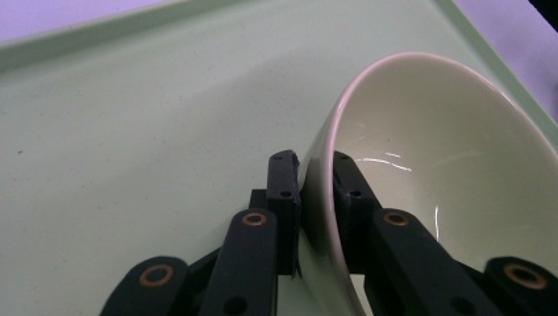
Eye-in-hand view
- What's the distance to the tray floor at [145, 125] from the camera position, in cm? Number only.
= 12.1
- In this image, which is closer: point [73, 52] or point [208, 30]?
= point [73, 52]
- Looking at this photo, what's the depth of the bowl at [434, 158], in cm? Number only.
= 13.8
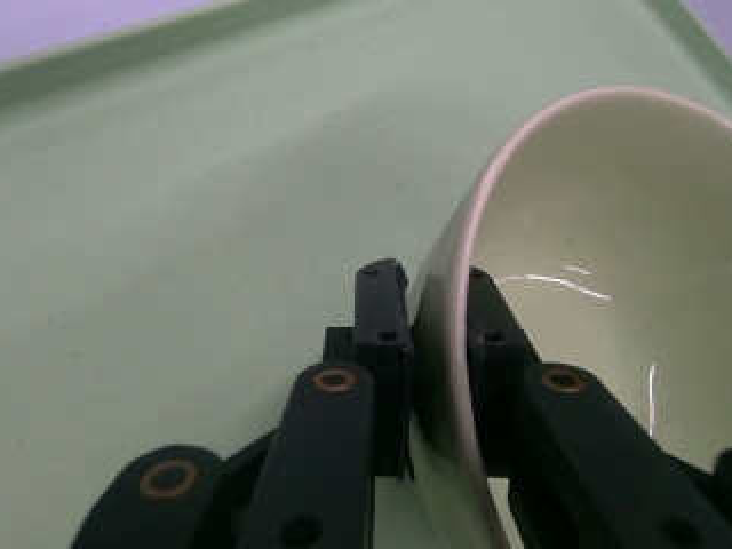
- What's the distance to point [312, 207] from the camera position, in cm? Number only.
= 14.5
- In this image, which is closer: the bowl at [639, 298] or point [655, 142]?
= point [655, 142]
- Looking at this photo, what's the depth of point [444, 486], in cm? Number only.
= 7.6
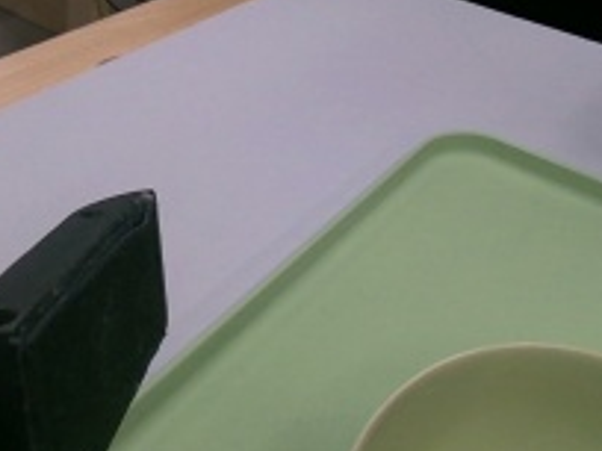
- What's the distance to point [10, 16] from the camera position, in cm? Number only.
= 173.1
- In this image, which is closer: point [54, 1] or point [573, 269]?
= point [573, 269]
- Looking at this photo, what's the depth of the tray at [435, 201], in cm? Number only.
= 33.8
